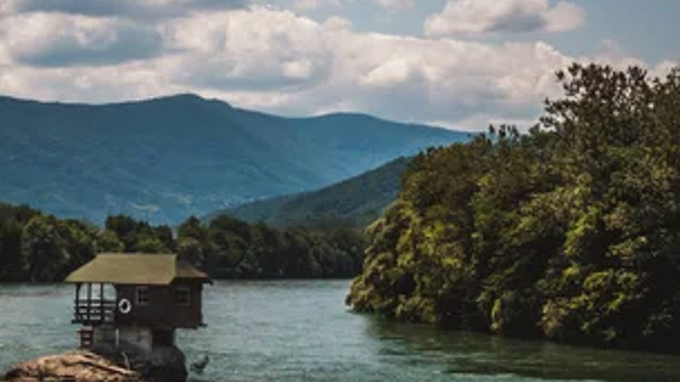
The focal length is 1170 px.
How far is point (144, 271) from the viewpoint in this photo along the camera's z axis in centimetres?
6610

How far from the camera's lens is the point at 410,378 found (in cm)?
6866

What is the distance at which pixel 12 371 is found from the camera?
64058 mm

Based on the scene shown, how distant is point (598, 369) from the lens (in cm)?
7321

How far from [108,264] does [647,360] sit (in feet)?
120

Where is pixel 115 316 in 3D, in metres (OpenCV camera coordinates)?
(-12.47, 6.94, 65.57)

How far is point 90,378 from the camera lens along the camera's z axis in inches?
2472

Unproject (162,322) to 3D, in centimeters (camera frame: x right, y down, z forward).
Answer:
(-983, 729, 6535)

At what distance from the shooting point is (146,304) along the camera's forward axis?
215 feet

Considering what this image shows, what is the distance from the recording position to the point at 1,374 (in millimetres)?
67543

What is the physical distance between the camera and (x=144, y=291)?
65445 millimetres

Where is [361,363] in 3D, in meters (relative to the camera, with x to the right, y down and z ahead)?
(1.41, 11.38, 77.97)

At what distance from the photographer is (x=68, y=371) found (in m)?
63.0
